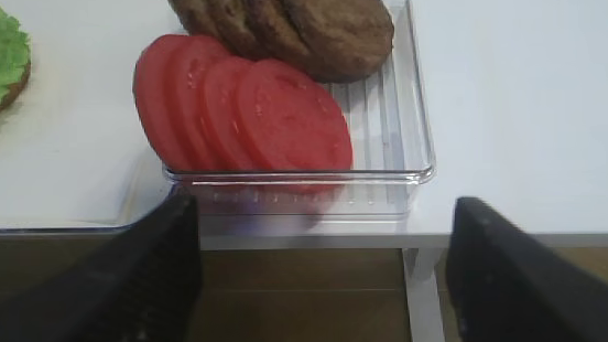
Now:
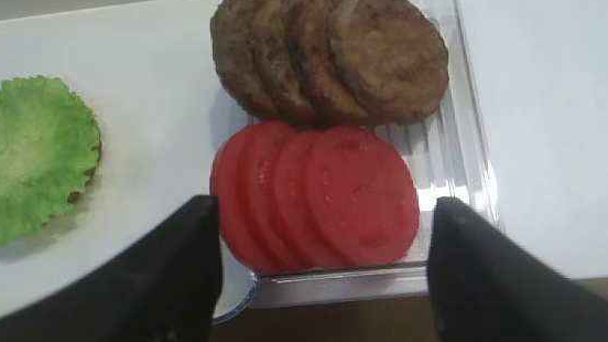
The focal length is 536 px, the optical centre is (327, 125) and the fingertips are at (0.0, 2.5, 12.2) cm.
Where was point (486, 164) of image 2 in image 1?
[426, 131]
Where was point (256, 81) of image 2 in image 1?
[202, 1]
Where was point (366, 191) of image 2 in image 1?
[299, 122]
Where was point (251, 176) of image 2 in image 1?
[180, 72]
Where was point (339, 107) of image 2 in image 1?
[282, 38]
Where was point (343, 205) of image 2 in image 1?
[274, 123]
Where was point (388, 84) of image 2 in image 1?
[333, 28]
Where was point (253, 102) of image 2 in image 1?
[196, 20]
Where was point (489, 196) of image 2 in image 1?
[427, 156]
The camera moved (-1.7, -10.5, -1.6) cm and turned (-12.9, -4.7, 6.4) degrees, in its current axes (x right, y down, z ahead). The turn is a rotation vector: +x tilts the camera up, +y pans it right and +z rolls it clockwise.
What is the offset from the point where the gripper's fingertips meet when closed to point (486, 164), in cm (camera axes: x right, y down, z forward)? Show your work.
Same point in image 1: (426, 131)
Lens distortion: small
With the camera's turn undone = (426, 131) rotated by (12.9, 4.7, -6.4) degrees = (469, -7)
Disparity in y = -7 - 164 = -171 px
Pixels from centre = -7 - 125 = -132 px
Depth = (focal length * move down - pixels from centre * move ahead) / disparity = (536 * (-10.5) - (-132) * (-1.6)) / (-171) = (-5628 - 211.2) / (-171) = -5839.2 / (-171) = 34.1 cm
Right of the camera = (x - centre x) * depth / focal length = (486 - 327) * 34.1 / 536 = 10.1 cm
Down from the camera = (y - centre y) * depth / focal length = (164 - 125) * 34.1 / 536 = 2.5 cm
Offset = (right, down, depth) - fingertips = (10.1, 2.5, 34.1) - (0.0, 2.5, 12.2) = (10.1, 0.0, 21.9) cm
Would closing now pinch that exact spot? no
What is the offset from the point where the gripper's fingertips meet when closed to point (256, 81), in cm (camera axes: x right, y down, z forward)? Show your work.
Same point in image 1: (202, 1)
Lens distortion: small
With the camera's turn undone = (202, 1) rotated by (12.9, 4.7, -6.4) degrees = (219, -118)
Disparity in y = -118 - 81 = -199 px
Pixels from centre = -118 - 125 = -243 px
Depth = (focal length * move down - pixels from centre * move ahead) / disparity = (536 * (-10.5) - (-243) * (-1.6)) / (-199) = (-5628 - 388.8) / (-199) = -6016.8 / (-199) = 30.2 cm
Right of the camera = (x - centre x) * depth / focal length = (256 - 327) * 30.2 / 536 = -4.0 cm
Down from the camera = (y - centre y) * depth / focal length = (81 - 125) * 30.2 / 536 = -2.5 cm
Offset = (right, down, depth) - fingertips = (-4.0, -2.5, 30.2) - (0.0, 2.5, 12.2) = (-4.0, -5.0, 18.0) cm
Would closing now pinch that exact spot? no
